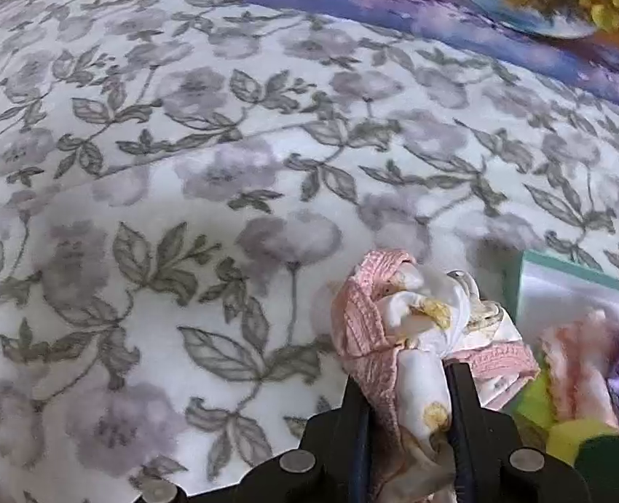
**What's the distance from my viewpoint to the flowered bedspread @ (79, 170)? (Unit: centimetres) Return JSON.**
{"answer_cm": 32.7}

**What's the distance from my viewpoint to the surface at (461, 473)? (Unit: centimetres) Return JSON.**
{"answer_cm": 7.1}

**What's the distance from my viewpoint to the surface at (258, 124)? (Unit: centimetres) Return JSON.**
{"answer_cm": 35.9}

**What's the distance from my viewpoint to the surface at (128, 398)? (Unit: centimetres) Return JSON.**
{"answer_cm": 24.8}

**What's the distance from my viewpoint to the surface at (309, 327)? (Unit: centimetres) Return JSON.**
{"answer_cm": 27.8}

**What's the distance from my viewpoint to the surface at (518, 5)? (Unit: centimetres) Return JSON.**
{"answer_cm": 38.5}

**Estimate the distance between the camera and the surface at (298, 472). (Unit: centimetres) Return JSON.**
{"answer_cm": 7.3}

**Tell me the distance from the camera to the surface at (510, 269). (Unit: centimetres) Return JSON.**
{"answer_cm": 29.0}

